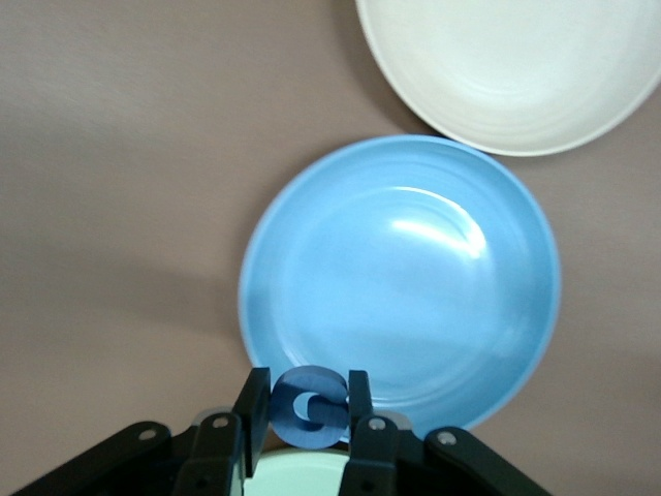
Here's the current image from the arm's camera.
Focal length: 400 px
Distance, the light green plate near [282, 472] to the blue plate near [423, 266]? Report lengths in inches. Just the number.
6.8
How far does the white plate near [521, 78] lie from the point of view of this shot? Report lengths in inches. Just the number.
9.7
